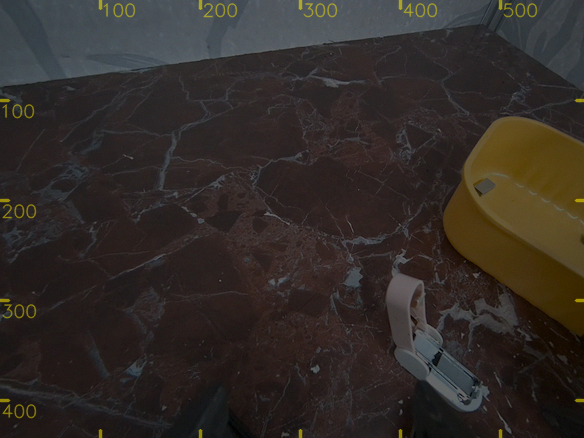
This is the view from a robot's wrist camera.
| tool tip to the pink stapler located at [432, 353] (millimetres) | 135 |
